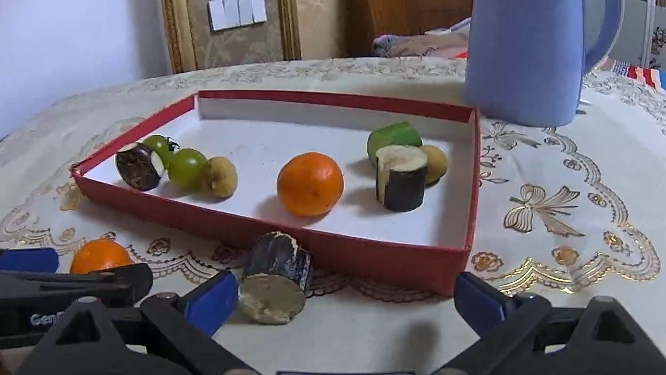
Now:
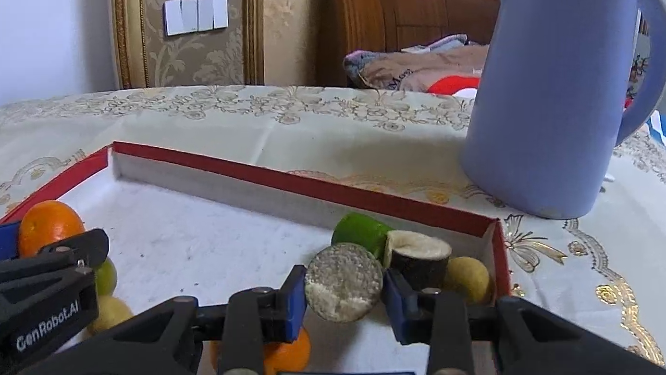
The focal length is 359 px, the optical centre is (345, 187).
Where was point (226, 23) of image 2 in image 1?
[265, 18]
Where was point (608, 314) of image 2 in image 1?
[572, 175]
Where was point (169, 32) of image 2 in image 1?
[215, 28]
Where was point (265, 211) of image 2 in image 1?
[317, 122]
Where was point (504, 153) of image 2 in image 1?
[489, 79]
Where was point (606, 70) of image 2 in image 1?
[557, 9]
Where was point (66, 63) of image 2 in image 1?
[122, 60]
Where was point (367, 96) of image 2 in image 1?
[391, 61]
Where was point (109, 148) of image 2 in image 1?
[195, 95]
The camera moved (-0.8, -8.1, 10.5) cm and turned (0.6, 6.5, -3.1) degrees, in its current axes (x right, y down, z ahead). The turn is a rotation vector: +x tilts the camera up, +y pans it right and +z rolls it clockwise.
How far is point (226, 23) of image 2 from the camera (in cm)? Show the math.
Match in image 1: (265, 18)
Lens distortion: too large to triangulate
Depth by eye ≈ 84.6 cm
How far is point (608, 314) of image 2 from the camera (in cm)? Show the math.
Match in image 1: (572, 175)
Lens distortion: too large to triangulate
Depth by eye ≈ 17.7 cm
